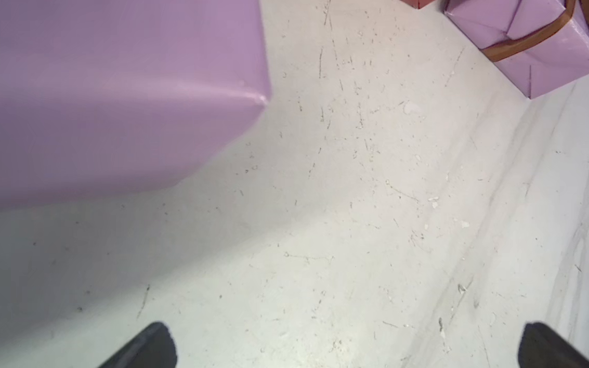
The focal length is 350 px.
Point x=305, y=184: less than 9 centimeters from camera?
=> no
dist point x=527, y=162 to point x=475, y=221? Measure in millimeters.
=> 105 millimeters
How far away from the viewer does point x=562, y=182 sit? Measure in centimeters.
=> 34.2 centimeters
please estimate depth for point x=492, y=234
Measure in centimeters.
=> 28.3 centimeters
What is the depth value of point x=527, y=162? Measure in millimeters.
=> 317 millimeters
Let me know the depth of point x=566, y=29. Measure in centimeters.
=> 24.3 centimeters
